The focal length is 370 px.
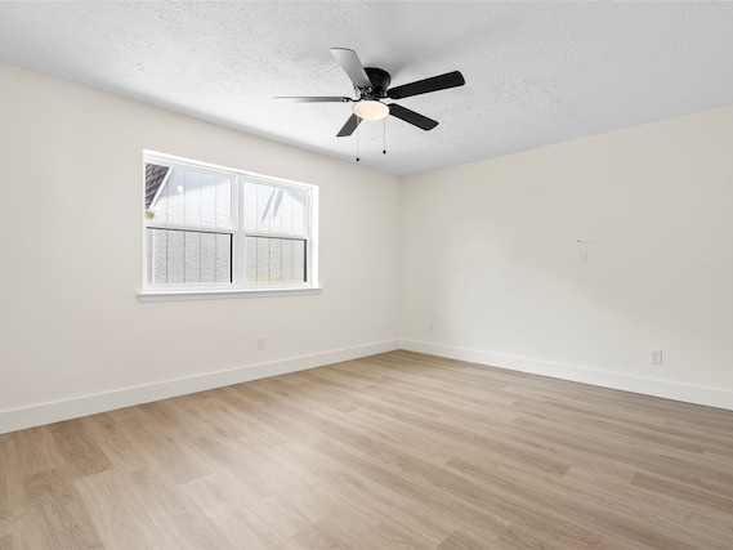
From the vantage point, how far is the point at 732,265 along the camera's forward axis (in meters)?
2.88

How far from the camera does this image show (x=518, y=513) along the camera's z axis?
5.48 ft

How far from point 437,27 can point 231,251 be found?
2775 millimetres

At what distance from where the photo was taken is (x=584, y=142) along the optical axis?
12.1ft

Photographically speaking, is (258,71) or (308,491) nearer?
(308,491)

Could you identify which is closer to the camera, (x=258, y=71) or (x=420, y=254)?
(x=258, y=71)

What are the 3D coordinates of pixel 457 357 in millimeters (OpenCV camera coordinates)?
(1183, 1057, 4712)

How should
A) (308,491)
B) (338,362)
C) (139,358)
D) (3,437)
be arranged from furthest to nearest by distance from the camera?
(338,362)
(139,358)
(3,437)
(308,491)

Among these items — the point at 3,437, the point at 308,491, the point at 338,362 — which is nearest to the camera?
the point at 308,491

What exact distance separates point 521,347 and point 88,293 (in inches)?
162

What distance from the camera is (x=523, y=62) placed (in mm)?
2396

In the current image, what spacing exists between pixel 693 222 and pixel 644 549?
2.81 metres

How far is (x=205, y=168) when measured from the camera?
3656 mm

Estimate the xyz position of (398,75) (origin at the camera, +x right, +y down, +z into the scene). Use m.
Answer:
(0.23, -1.39, 2.58)

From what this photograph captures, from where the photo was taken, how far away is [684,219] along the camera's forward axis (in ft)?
10.2

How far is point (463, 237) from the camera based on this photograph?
185 inches

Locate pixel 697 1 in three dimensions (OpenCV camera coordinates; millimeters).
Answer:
(1678, -1382, 1806)

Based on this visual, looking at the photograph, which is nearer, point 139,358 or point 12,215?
point 12,215

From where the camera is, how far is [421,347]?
5.13 metres

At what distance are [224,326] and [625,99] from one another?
399cm

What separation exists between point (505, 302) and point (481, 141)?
183 centimetres

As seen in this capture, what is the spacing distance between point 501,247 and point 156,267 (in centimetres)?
360

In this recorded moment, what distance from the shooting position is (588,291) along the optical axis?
364 cm
